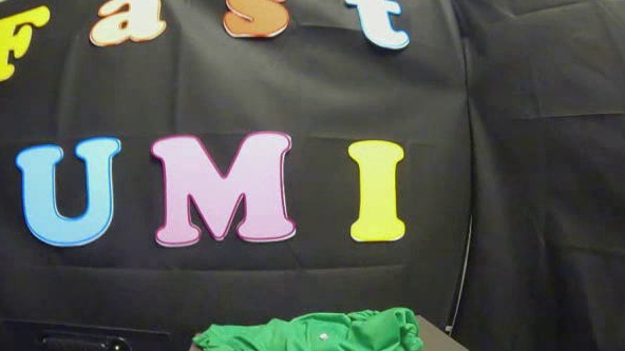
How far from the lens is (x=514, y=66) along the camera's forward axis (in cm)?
83.3

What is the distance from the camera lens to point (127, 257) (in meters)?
0.760

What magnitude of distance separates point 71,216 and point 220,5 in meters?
0.825

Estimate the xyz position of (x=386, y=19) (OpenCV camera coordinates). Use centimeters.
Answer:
(25.8, -58.8, 100.8)

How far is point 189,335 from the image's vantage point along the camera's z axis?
2.469 ft

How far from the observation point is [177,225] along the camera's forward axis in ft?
2.650

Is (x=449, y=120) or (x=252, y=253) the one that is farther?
(x=449, y=120)

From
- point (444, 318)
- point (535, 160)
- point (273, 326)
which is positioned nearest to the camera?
point (273, 326)

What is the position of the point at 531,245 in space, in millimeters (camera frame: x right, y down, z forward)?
(561, 173, 731)

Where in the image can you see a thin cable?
[463,270]

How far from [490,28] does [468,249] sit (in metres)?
0.795

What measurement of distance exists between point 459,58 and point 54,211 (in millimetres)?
1337

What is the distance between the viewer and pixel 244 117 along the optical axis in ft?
2.901

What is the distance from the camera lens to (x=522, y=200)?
2.577 feet

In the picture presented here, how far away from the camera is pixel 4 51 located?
2.519 feet

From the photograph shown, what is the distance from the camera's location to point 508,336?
70.3 centimetres

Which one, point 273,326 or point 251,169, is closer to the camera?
point 273,326

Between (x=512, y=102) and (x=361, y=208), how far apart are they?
56.3 centimetres
